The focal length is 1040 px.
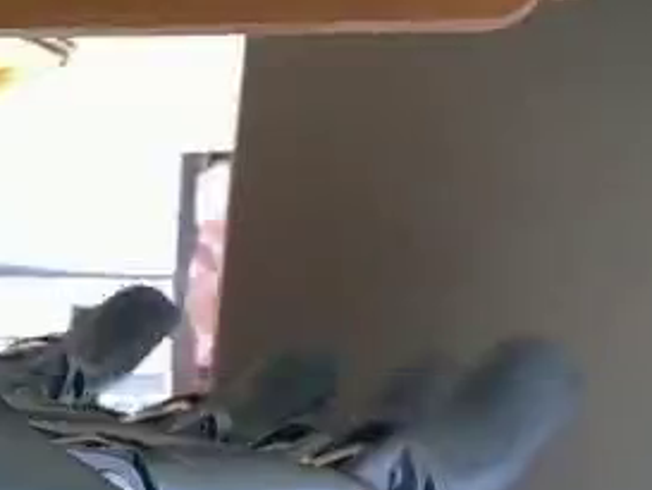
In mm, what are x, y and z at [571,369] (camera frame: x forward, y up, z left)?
(195, -22, -45)

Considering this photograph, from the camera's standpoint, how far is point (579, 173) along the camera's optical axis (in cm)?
22.9

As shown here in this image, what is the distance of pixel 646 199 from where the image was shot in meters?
0.22

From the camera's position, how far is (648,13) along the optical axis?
26.7 centimetres

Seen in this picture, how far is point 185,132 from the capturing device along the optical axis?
1.852 ft

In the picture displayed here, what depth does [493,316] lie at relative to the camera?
0.20 m

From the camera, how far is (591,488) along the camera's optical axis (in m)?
0.18

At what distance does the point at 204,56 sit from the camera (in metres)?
0.48

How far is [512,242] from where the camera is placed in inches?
8.49

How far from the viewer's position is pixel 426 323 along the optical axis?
202mm
